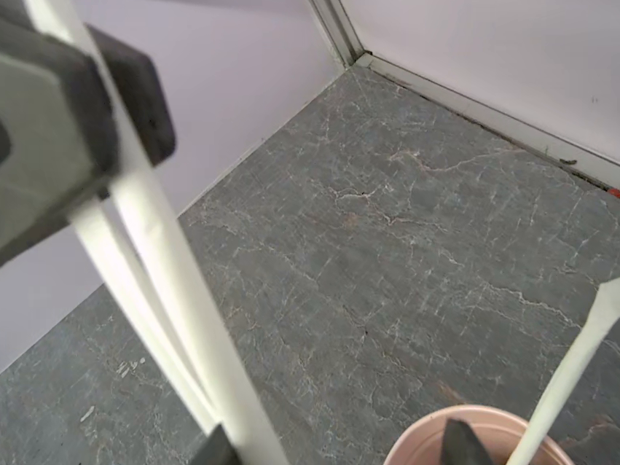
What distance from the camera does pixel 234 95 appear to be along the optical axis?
687mm

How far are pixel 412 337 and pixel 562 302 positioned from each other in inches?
4.44

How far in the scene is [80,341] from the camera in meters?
0.612

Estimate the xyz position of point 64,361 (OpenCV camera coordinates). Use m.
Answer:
(-0.280, 0.134, 0.606)

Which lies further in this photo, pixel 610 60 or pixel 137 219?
pixel 610 60

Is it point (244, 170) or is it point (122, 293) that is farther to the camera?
point (244, 170)

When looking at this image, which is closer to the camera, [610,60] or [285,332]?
[610,60]

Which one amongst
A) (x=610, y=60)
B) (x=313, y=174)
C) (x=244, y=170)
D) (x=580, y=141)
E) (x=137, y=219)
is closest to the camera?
(x=137, y=219)

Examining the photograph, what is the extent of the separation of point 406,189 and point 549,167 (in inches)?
5.24

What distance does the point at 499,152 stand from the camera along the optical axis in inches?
17.71

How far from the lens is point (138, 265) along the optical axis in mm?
87

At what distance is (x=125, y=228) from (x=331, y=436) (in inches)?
13.17

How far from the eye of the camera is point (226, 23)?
0.633 m

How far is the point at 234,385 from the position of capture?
0.290 ft

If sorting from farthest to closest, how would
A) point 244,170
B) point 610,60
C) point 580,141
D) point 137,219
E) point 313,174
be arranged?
1. point 244,170
2. point 313,174
3. point 580,141
4. point 610,60
5. point 137,219

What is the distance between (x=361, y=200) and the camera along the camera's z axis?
1.658 ft

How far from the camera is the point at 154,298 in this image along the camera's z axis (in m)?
0.089

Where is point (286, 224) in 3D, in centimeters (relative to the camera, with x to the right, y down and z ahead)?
(-2.3, -1.1, 54.5)

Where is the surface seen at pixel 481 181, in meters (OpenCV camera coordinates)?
(0.159, -0.046, 0.441)

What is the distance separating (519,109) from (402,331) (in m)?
0.238

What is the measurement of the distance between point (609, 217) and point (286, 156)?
370 millimetres

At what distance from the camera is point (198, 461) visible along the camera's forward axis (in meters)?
0.089

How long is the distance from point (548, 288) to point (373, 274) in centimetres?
14.7
